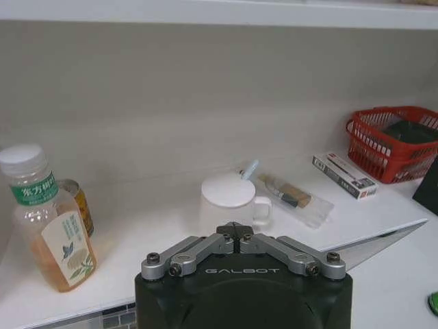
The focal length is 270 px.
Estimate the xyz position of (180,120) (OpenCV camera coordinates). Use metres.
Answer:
(-0.077, -0.094, 0.531)

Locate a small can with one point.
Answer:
(79, 201)

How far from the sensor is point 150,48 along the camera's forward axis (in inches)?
17.36

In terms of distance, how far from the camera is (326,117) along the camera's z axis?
653 mm

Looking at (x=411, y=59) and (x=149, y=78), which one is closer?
(x=149, y=78)

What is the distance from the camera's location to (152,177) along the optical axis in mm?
584

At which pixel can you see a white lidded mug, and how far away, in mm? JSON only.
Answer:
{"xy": [229, 200], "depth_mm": 394}

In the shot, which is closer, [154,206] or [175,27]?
[175,27]

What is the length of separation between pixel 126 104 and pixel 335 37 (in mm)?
431

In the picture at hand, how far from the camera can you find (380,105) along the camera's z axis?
2.272ft

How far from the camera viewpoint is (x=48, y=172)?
0.294 meters

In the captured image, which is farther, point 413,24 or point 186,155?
point 186,155

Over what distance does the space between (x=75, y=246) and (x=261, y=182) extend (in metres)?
0.365

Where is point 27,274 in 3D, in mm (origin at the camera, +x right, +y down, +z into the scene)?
(-275, 151, 383)

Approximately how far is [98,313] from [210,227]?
0.186 m

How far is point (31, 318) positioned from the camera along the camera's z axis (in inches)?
13.18

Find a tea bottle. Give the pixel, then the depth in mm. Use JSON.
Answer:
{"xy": [47, 217], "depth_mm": 301}

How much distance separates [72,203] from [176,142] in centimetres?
26.6

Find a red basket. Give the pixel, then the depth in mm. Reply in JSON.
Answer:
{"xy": [395, 142], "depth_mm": 546}

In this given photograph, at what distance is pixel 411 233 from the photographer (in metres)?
0.492

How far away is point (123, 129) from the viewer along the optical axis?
505mm
